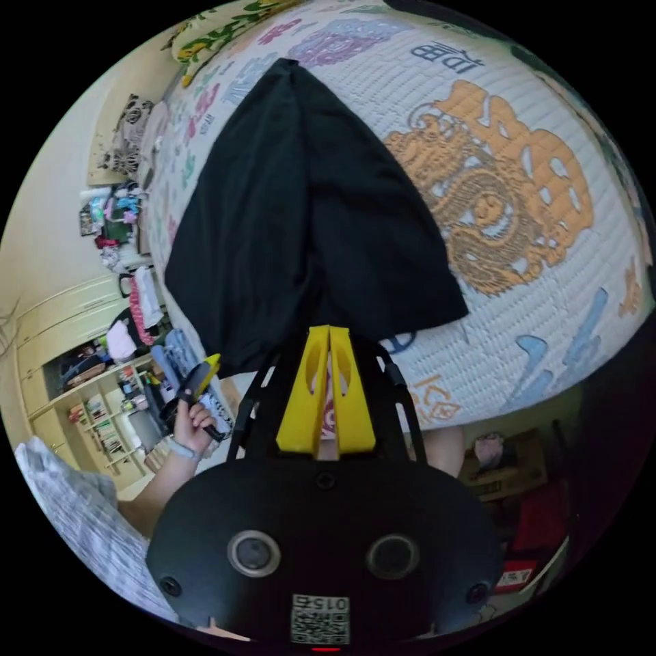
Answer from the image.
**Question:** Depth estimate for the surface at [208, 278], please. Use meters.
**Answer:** Approximately 0.34 m.

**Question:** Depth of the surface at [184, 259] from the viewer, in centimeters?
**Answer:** Approximately 39 cm.

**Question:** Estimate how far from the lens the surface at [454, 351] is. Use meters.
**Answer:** Approximately 0.14 m.

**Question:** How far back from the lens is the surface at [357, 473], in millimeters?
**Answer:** Approximately 46 mm.

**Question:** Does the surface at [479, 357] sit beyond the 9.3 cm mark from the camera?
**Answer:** Yes.

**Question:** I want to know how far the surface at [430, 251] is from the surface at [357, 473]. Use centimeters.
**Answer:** Approximately 15 cm.

